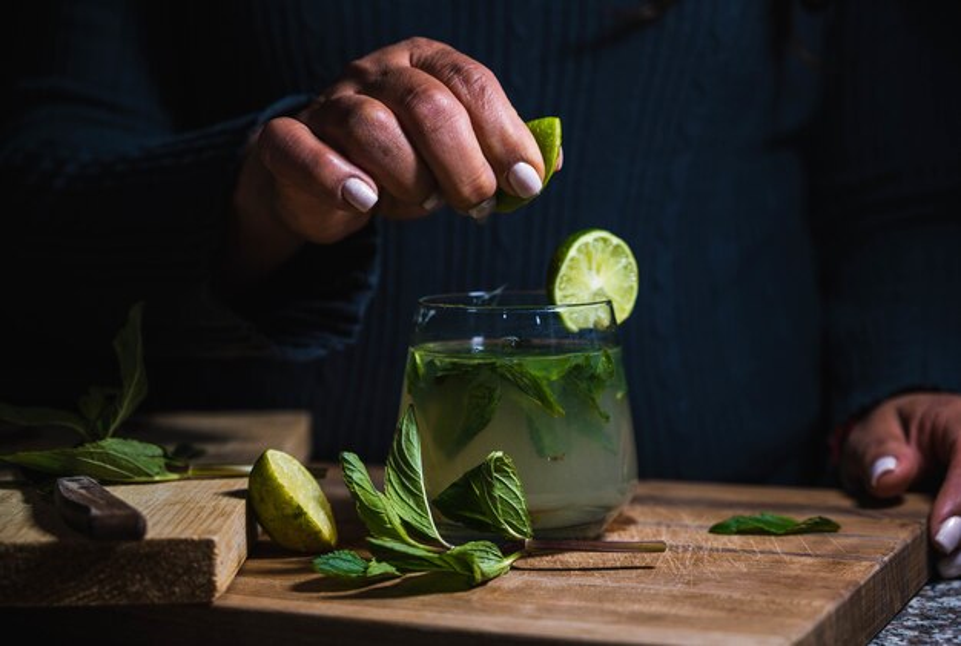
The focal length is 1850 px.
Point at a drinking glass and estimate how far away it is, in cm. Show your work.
Pixel: (524, 402)
Endpoints: (422, 298), (622, 507)
Apparent size = sqrt((622 - 422)^2 + (507 - 298)^2) = 289 px
Real size: about 11.7 cm
Depth = focal length * real size / apparent size = 1850 * 11.7 / 289 = 74.9 cm
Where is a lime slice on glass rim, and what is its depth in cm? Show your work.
Pixel: (593, 278)
Endpoints: (590, 327), (594, 229)
Apparent size = sqrt((594 - 590)^2 + (327 - 229)^2) = 98 px
Real size: about 4.1 cm
Depth = focal length * real size / apparent size = 1850 * 4.1 / 98 = 77.4 cm
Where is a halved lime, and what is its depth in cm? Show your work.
Pixel: (290, 504)
Endpoints: (260, 456), (323, 551)
Apparent size = sqrt((323 - 260)^2 + (551 - 456)^2) = 114 px
Real size: about 4.6 cm
Depth = focal length * real size / apparent size = 1850 * 4.6 / 114 = 74.6 cm
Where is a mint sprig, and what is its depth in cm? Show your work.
Pixel: (418, 517)
Endpoints: (313, 560), (527, 511)
Apparent size = sqrt((527 - 313)^2 + (560 - 511)^2) = 220 px
Real size: about 8.5 cm
Depth = focal length * real size / apparent size = 1850 * 8.5 / 220 = 71.5 cm
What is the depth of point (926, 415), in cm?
90.3
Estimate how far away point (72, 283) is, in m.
0.984
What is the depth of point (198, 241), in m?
0.918
